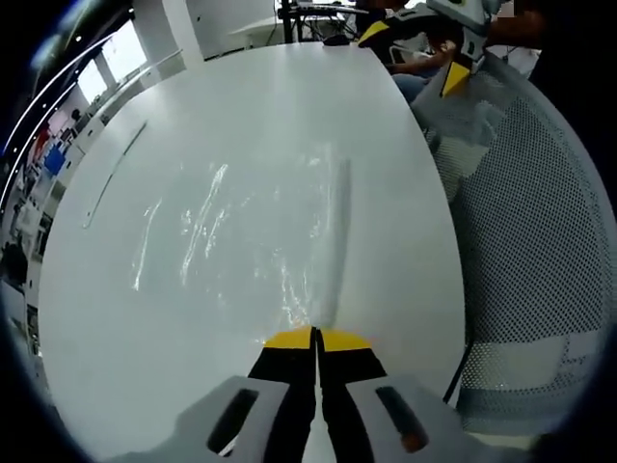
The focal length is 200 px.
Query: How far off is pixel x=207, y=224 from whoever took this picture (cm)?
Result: I'd estimate 18.4 centimetres.
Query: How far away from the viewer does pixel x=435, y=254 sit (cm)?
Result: About 15.7 centimetres.
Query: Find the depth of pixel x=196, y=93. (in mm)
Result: Its depth is about 348 millimetres.
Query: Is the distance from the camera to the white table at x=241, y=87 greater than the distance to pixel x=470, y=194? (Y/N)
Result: Y
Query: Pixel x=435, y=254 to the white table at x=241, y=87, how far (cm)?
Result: My estimate is 43.2 centimetres.
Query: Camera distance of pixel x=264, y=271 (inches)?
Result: Approximately 6.4 inches.
